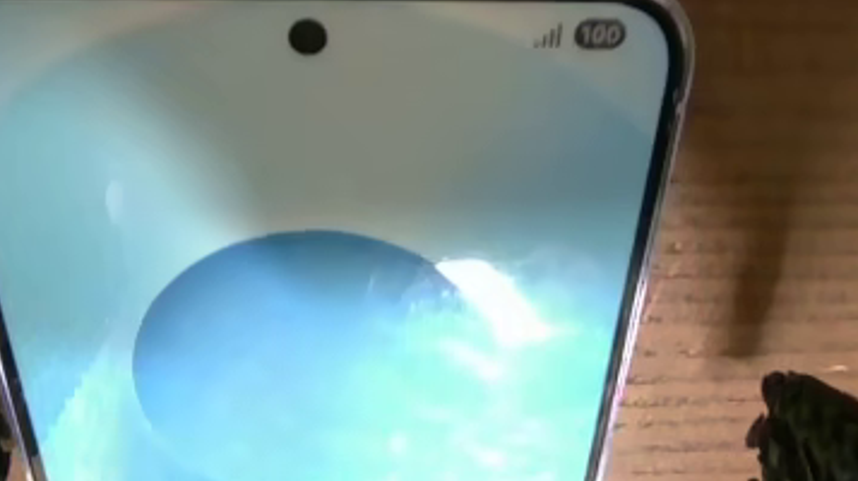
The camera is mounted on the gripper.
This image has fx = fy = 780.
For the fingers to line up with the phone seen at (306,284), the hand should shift 0.007 m to the left.
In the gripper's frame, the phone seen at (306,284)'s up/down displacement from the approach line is 0.024 m up.
